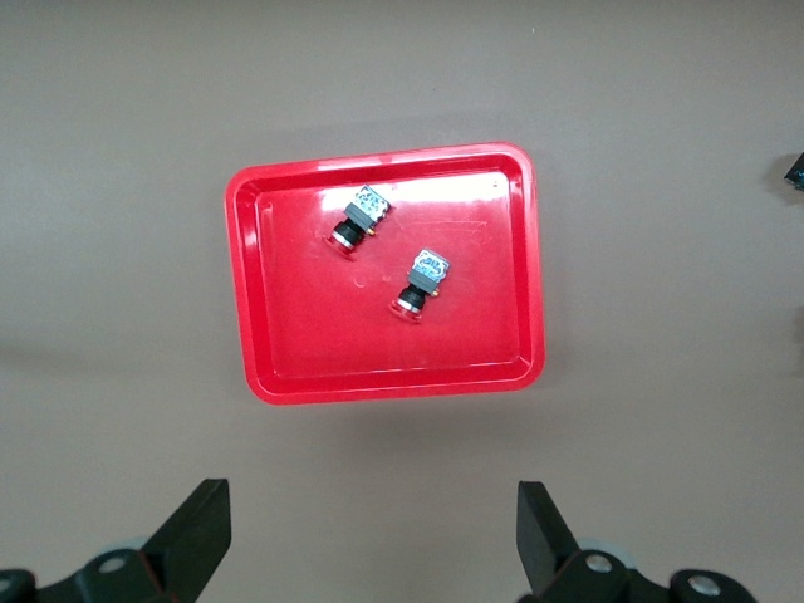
**What lateral offset separates the red tray at <250, 303> from the gripper's fingertips?
(A) 6.4 inches right
(B) 6.4 inches left**
(B)

**vertical offset, wrist-cam image, gripper line to the red tray at <250, 303>
(A) 1.3 inches down
(B) 1.3 inches up**
(B)

